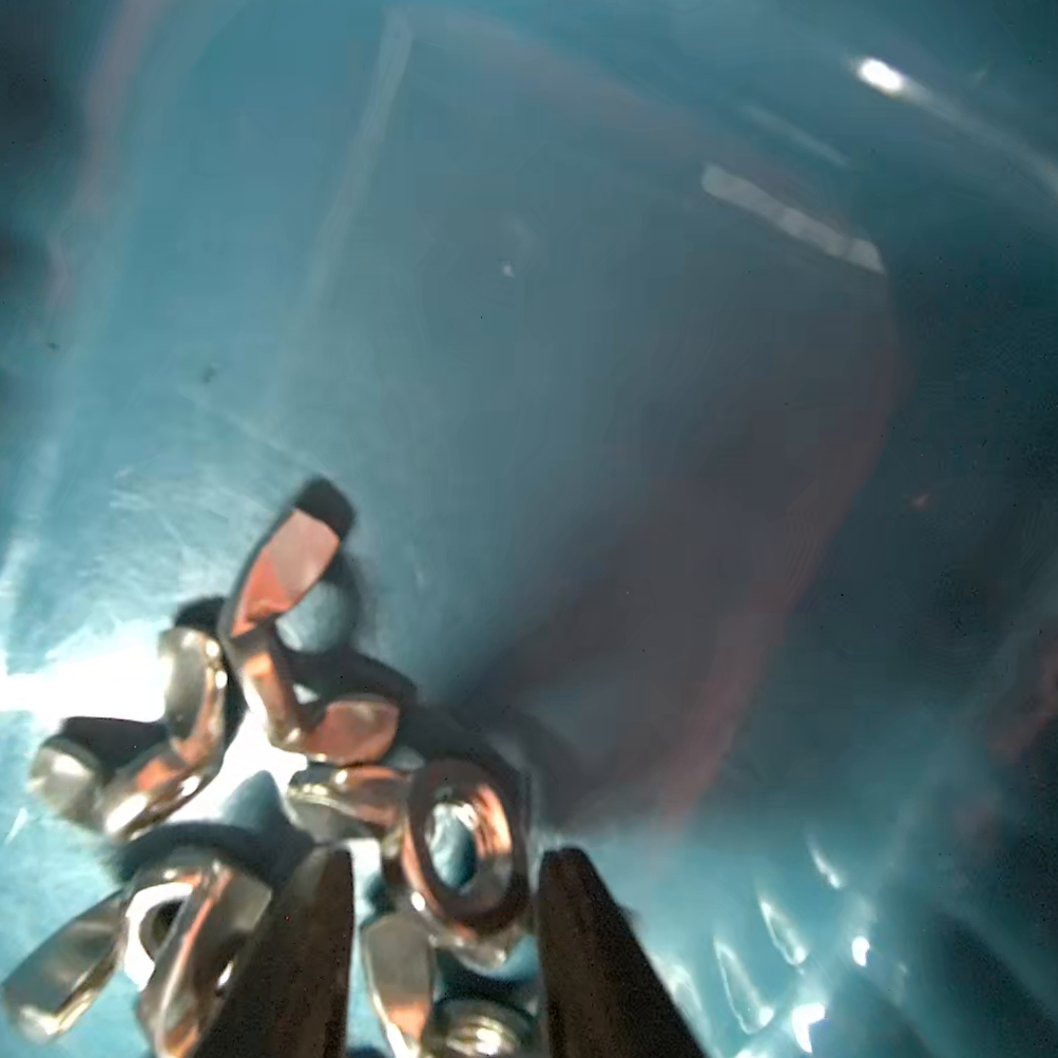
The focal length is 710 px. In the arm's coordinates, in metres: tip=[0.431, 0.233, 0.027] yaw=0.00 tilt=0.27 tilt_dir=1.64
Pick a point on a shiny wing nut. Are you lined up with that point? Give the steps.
Shiny wing nut: pixel (57, 984)
Spot straight below the gripper: (439, 882)
Gap right in the image ≈ -0.054 m
Gap up in the image ≈ -0.015 m
Image right, in the arm's axes = (cos(yaw), sin(yaw)) = (cos(0.00), sin(0.00)) = (1.000, 0.000)
Image up, in the arm's axes = (-sin(yaw), cos(yaw)) = (0.000, 1.000)
Move = gap right * image right + gap up * image up = -0.054 * (1.000, 0.000) + (-0.015) * (0.000, 1.000) = (-0.054, -0.015) m
New position = tip + move = (0.431, 0.233) + (-0.054, -0.015) = (0.377, 0.218) m
Distance to move = sqrt((-0.054)^2 + (-0.015)^2) = 0.056 m
Lined up (within 0.02 m)? 0.056 >= 0.02, so no
